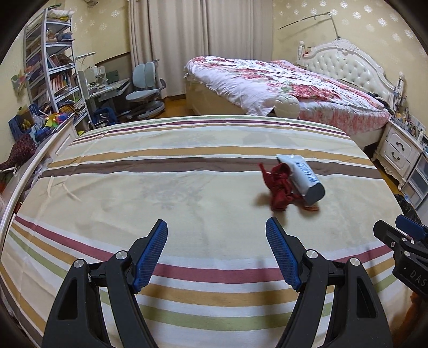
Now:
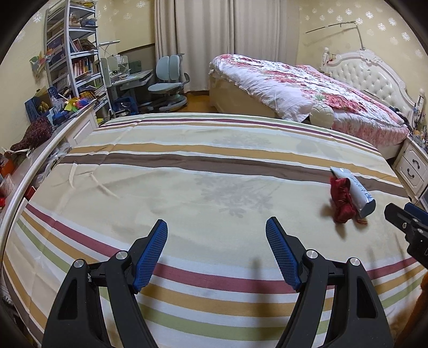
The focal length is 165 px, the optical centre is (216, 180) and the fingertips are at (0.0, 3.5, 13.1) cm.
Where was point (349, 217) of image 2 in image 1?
[287, 204]
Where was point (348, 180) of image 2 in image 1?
[287, 165]
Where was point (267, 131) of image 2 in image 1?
[215, 128]
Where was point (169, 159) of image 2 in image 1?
[123, 165]
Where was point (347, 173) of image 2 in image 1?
[296, 159]
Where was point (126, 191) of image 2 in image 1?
[87, 195]
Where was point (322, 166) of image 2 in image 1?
[269, 155]
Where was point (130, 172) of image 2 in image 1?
[91, 179]
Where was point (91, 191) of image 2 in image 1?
[62, 198]
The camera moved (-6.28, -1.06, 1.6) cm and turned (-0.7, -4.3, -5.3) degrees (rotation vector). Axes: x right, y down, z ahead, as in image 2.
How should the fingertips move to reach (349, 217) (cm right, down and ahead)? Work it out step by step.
In image 1: (287, 204)
Lens distortion: too large to triangulate
Depth ≈ 12.4 cm
Right of the camera ≈ 13.7 cm
Down from the camera ≈ 3.8 cm
Offset = (right, down, depth) - fingertips = (13.7, 3.8, 12.4) - (0.0, 3.5, 13.1) = (13.7, 0.3, -0.7) cm
Is that point where the fingertips would close? no
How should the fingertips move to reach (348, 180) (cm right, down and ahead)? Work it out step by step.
In image 1: (287, 165)
Lens distortion: too large to triangulate
Depth ≈ 14.2 cm
Right of the camera ≈ 15.1 cm
Down from the camera ≈ 0.0 cm
Offset = (right, down, depth) - fingertips = (15.1, 0.0, 14.2) - (0.0, 3.5, 13.1) = (15.1, -3.5, 1.1) cm
Is that point where the fingertips would close? no
